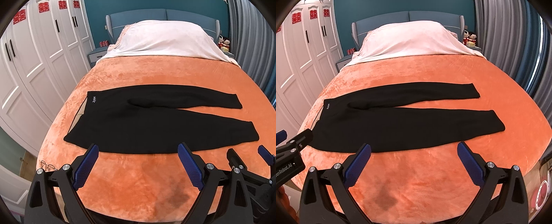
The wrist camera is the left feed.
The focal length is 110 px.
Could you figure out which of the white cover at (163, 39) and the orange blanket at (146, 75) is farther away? white cover
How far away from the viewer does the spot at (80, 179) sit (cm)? 6.8
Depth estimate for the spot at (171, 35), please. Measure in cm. 82.3
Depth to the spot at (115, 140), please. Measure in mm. 373
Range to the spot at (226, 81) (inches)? 22.8
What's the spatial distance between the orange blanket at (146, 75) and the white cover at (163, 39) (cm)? 57.4
